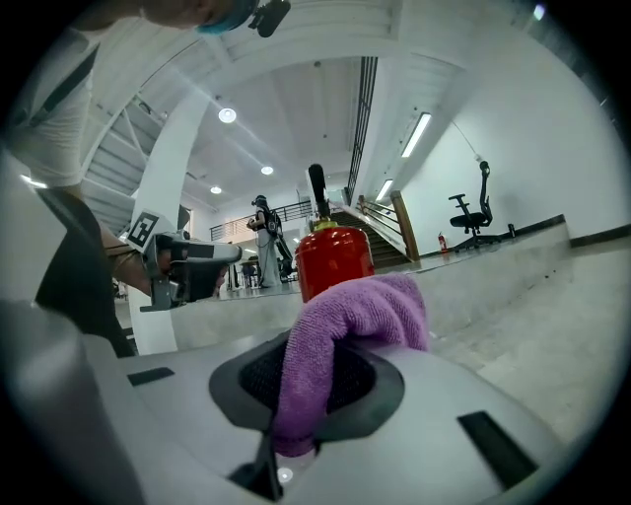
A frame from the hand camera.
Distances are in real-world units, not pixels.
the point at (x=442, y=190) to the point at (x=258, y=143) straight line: 6.310 meters
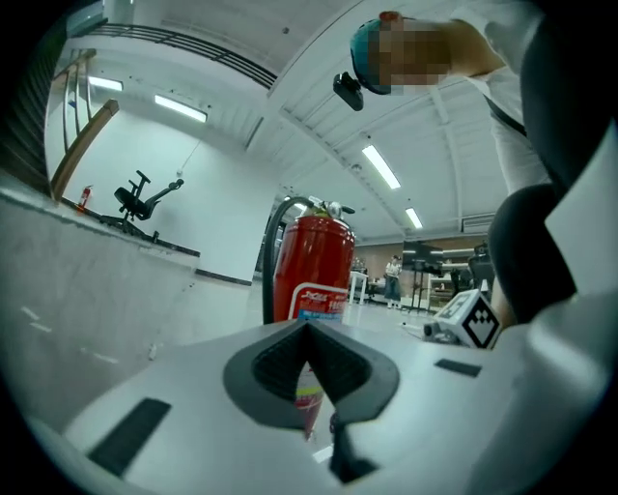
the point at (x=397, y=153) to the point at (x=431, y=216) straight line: 2.685 meters
